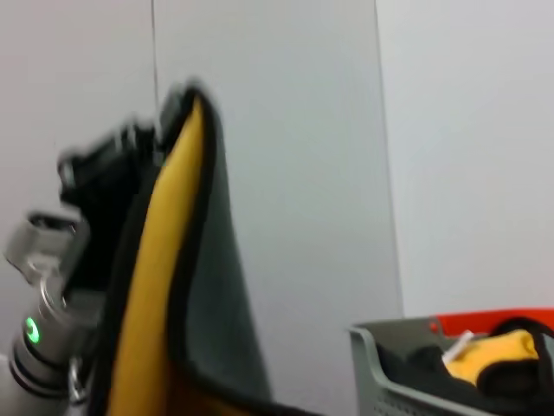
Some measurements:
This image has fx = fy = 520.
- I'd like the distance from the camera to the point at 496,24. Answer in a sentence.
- The camera is 72.9 cm from the point at 496,24.
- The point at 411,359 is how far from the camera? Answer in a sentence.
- It's roughly 45.5 cm from the lens.
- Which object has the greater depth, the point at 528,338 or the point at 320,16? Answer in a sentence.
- The point at 320,16 is more distant.
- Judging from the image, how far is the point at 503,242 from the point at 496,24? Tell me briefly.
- Approximately 29.9 cm.
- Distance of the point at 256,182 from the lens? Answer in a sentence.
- It's about 81.2 cm away.
